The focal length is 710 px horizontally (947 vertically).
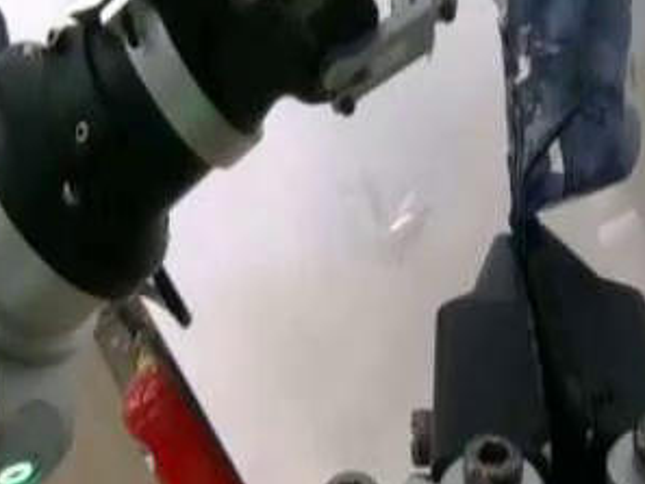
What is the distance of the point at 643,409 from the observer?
0.090m

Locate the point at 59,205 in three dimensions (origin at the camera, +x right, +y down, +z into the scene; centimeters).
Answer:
(-7.5, -0.8, 22.3)

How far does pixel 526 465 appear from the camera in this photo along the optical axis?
8.7cm

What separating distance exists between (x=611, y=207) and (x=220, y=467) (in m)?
0.693

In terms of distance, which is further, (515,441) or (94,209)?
(94,209)

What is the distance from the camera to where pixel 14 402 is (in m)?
0.235

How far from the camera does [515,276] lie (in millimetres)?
122

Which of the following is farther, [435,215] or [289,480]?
[289,480]

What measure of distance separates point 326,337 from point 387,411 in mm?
84

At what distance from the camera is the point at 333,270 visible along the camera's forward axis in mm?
680

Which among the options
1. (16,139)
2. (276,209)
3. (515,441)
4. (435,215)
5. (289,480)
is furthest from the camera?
(289,480)

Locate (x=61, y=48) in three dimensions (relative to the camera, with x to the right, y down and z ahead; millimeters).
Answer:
(-75, -42, 224)

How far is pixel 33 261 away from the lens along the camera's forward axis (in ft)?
0.745

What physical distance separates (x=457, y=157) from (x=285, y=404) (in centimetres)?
36.4

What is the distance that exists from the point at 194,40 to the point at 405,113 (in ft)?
1.200

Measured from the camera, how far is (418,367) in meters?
0.647

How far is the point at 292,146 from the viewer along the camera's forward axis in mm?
662

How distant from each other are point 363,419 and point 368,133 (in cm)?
24.7

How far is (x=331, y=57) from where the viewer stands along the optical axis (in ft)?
0.774

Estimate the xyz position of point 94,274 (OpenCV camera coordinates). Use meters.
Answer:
(-0.070, 0.008, 0.236)

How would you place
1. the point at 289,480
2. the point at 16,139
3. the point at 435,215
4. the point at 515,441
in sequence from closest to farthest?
the point at 515,441
the point at 16,139
the point at 435,215
the point at 289,480

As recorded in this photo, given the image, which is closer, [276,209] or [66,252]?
[66,252]
